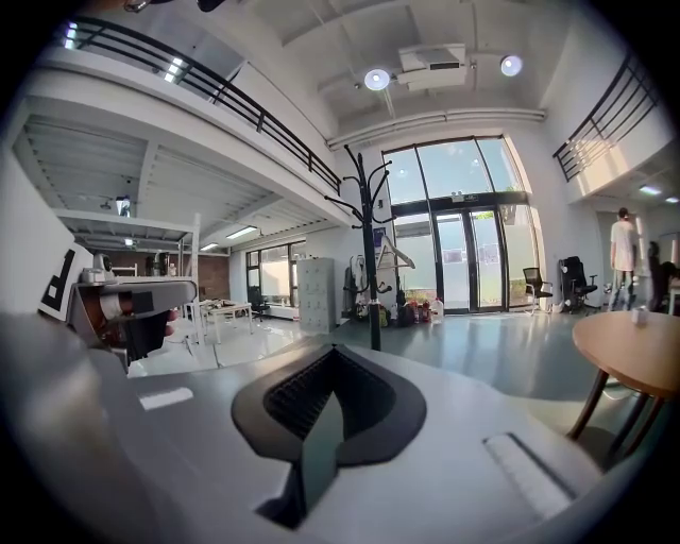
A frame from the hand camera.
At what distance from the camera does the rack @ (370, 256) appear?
around 2.4 ft

